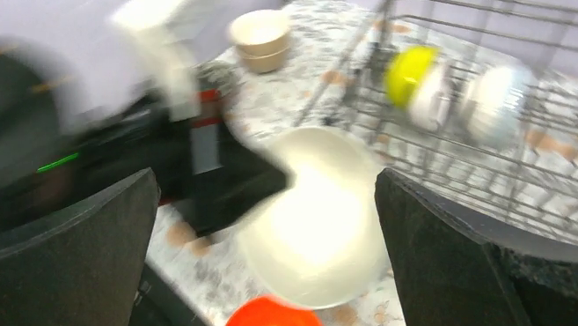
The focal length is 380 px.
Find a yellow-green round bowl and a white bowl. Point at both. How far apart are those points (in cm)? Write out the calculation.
Yellow-green round bowl: pixel (413, 62), depth ≈ 55.4 cm
White bowl: pixel (311, 245), depth ≈ 27.8 cm
Difference in the image plane ≈ 25.7 cm
Depth difference = 55.4 − 27.8 = 27.6 cm
Total distance = √(difference in the image plane² + depth difference²) = √(25.7² + 27.6²) = 37.7 cm
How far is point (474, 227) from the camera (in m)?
0.086
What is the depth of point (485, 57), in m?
0.730
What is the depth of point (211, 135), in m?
0.221
